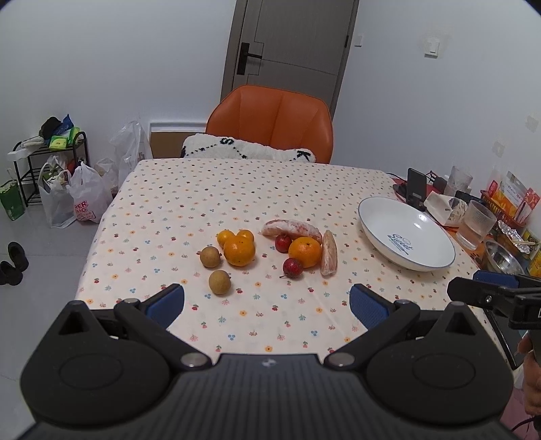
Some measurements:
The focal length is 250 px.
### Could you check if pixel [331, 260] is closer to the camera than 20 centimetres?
No.

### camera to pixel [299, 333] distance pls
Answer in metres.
0.252

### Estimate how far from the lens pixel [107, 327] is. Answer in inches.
3.1

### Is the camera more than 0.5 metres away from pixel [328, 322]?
No.

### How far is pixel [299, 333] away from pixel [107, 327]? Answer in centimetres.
21.2

